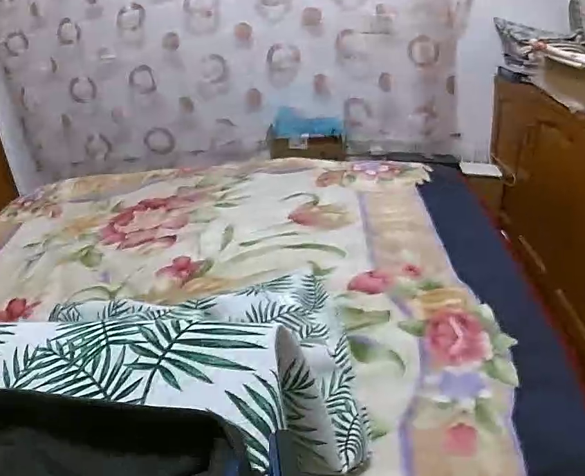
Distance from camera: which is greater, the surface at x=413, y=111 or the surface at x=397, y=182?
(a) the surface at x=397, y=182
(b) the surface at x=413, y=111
b
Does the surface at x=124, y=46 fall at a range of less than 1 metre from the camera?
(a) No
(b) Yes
a
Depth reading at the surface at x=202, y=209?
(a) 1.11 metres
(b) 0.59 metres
a
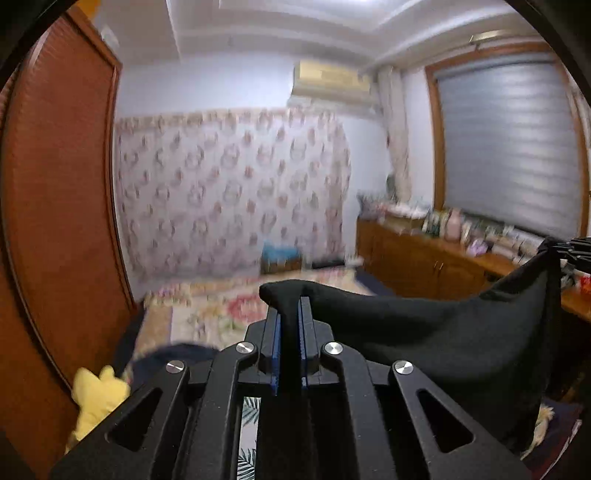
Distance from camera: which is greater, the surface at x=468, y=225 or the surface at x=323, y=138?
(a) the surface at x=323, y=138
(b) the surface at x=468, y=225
a
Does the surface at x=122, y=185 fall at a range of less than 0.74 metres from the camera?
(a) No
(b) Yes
a
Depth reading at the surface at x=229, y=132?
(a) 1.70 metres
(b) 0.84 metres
a
